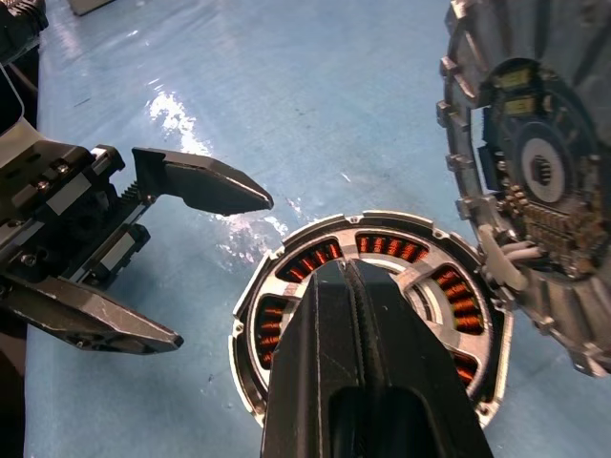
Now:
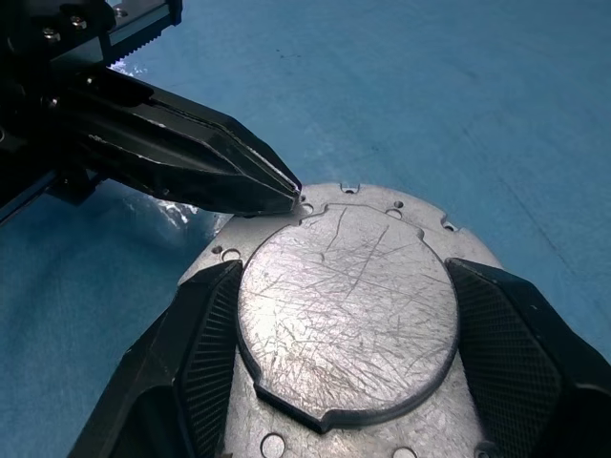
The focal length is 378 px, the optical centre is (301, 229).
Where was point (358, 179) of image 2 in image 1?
[373, 207]
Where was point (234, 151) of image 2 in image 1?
moved
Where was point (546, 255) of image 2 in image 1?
hidden
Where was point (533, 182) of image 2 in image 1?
hidden
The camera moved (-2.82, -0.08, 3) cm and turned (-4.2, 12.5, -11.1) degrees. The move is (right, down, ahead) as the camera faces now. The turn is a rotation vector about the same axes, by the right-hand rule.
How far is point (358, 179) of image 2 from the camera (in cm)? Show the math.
Match in image 1: (373, 207)
Lens distortion: small
With the camera's turn undone = (373, 207) rotated by (4.2, -12.5, 11.1) degrees = (296, 186)
Disparity in x = 296 - 358 = -62 px
Pixels from centre = 296 - 301 = -5 px
Depth = (focal length · move right - pixels from centre · move ahead) / disparity = (378 · (-2.82) - (-5) · 3) / (-62) = (-1065.96 - (-15)) / (-62) = -1050.96 / (-62) = 17.0 cm
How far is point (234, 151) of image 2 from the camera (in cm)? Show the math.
Match in image 1: it moved, so can't triangulate
Estimated depth ≈ 10.8 cm
